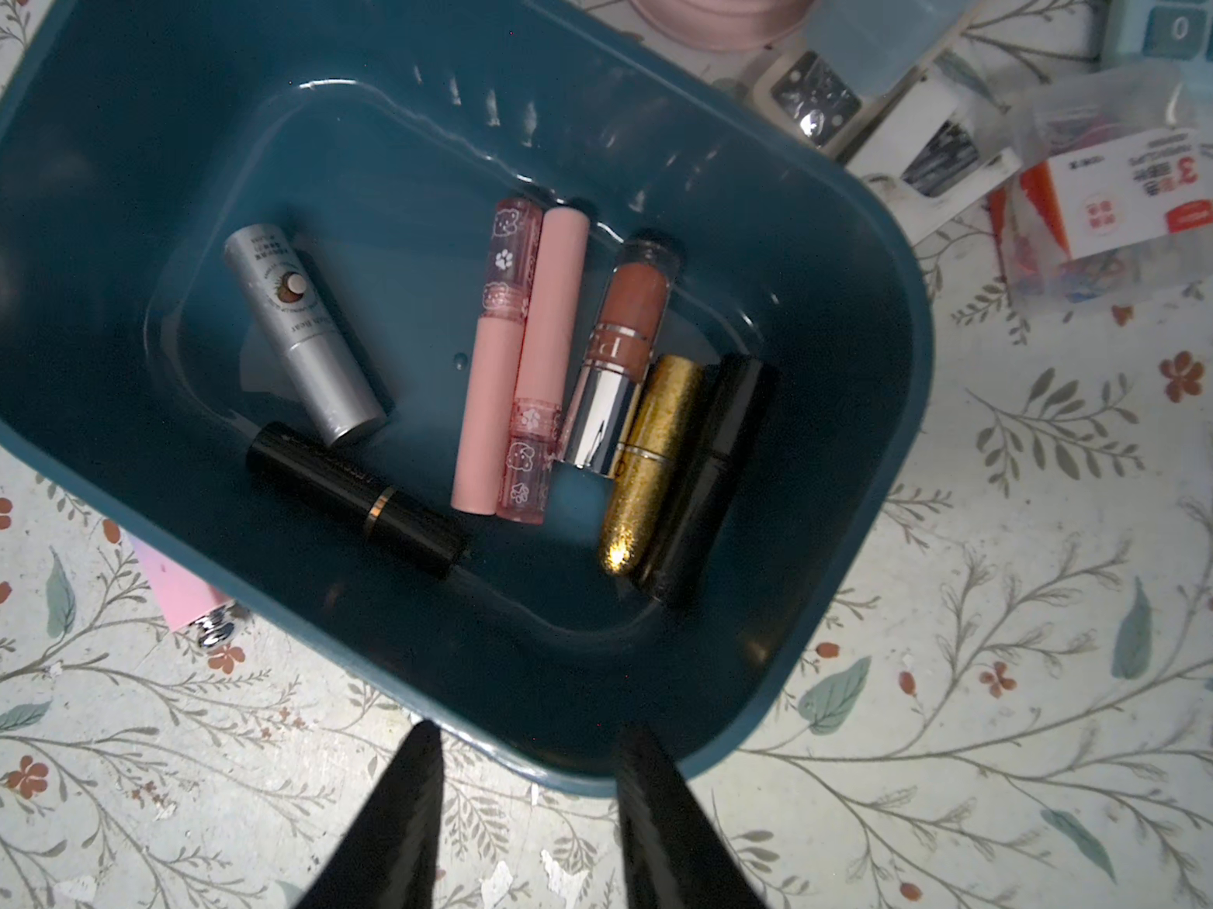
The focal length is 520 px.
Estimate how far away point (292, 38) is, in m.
0.181
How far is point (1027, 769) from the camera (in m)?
0.195
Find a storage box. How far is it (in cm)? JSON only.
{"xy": [57, 242], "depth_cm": 15.8}
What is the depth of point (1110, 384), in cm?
19.6
